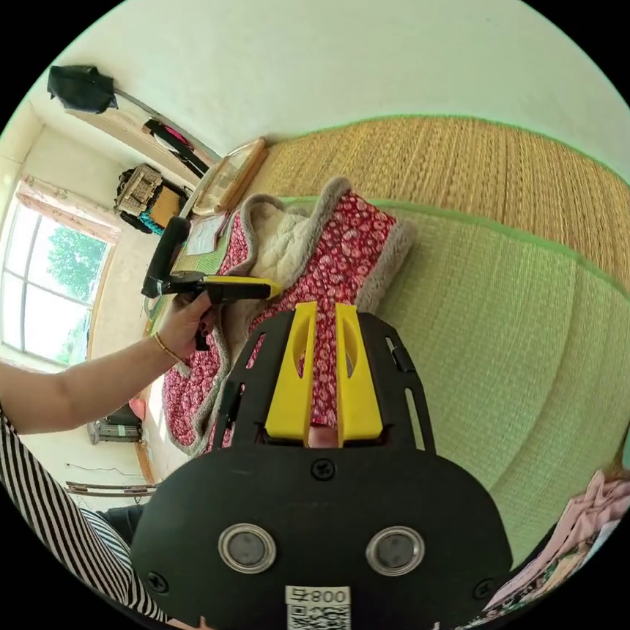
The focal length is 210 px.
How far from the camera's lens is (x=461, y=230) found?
0.801 ft

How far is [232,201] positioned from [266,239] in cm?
34.2

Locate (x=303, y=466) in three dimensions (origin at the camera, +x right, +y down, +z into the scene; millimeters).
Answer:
(-3, 40, 46)

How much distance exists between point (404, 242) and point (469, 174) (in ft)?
0.64

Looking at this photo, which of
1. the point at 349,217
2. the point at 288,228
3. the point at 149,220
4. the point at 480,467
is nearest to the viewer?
the point at 480,467

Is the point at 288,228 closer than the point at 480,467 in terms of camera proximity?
No

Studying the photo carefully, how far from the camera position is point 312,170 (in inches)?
18.48

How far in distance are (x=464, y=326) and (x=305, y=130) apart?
750mm

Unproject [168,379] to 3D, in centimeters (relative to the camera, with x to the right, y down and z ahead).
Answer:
(-43.4, 19.1, 51.0)

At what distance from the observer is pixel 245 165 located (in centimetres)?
60.3

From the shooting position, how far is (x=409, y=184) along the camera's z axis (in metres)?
0.30

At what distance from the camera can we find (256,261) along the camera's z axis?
1.541 feet

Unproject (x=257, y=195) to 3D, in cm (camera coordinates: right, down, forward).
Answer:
(-14.6, -29.7, 45.5)

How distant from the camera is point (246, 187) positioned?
2.132 ft

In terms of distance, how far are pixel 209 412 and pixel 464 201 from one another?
65.6cm

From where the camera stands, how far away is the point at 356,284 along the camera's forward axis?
306 millimetres

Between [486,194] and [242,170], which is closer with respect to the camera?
[486,194]

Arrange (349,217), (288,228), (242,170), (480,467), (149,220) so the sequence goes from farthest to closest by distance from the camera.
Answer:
1. (149,220)
2. (242,170)
3. (288,228)
4. (349,217)
5. (480,467)

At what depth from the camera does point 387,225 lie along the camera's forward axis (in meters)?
0.27

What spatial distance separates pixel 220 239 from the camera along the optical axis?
657mm

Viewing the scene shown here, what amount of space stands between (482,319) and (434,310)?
0.07m

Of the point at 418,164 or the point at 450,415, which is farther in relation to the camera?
the point at 418,164

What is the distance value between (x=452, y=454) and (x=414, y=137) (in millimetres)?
572
